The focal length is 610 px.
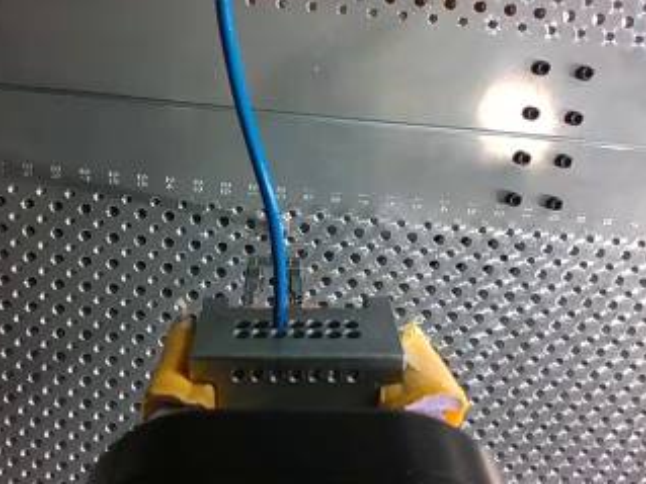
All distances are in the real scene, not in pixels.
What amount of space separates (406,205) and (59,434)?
0.331m

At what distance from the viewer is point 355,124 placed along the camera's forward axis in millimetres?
430

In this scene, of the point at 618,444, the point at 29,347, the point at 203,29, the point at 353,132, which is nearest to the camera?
the point at 203,29

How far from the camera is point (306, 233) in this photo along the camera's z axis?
450 millimetres

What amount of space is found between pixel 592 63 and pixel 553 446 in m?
0.303

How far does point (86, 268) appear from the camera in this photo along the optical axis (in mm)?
445

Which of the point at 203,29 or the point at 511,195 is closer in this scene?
the point at 203,29

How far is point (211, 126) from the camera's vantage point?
16.66 inches

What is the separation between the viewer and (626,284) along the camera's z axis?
1.567 feet

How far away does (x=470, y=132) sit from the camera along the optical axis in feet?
1.439

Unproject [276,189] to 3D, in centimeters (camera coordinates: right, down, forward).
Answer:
(-3.4, -3.8, 43.8)

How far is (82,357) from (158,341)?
6.2 centimetres

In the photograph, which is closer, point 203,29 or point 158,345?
point 203,29

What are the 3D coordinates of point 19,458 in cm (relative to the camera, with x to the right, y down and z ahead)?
(-25.0, 17.8, 48.6)

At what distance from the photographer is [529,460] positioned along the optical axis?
20.37 inches

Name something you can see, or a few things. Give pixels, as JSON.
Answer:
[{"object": "grey connector", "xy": [292, 343]}]

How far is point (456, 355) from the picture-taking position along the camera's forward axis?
1.595ft

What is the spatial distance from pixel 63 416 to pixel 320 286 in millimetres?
233
